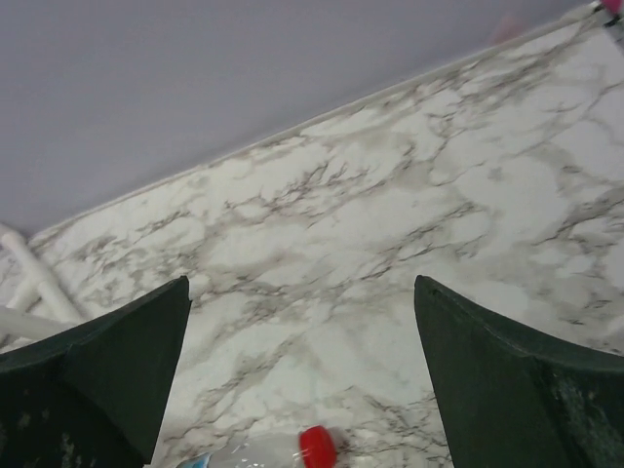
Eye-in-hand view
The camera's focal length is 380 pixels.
- Estimate the distance between the camera and the spot at (292, 157). In centimeters, please. Digits only.
= 49.8
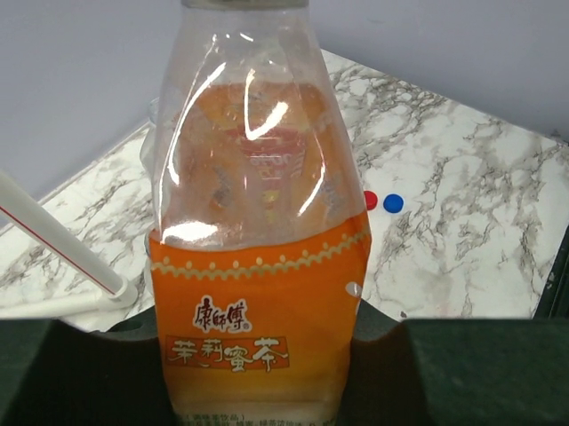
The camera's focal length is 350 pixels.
- Estimate the distance between the camera and the spot at (137, 134). In centimeters, please. Digits only.
= 66.5
